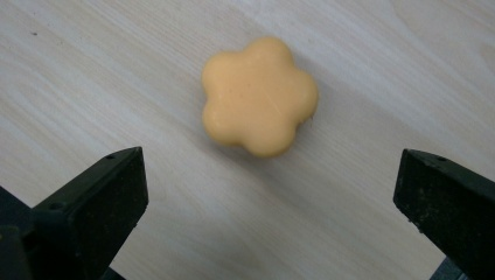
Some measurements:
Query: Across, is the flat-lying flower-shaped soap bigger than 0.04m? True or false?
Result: True
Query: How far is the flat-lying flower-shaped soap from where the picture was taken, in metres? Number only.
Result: 0.127
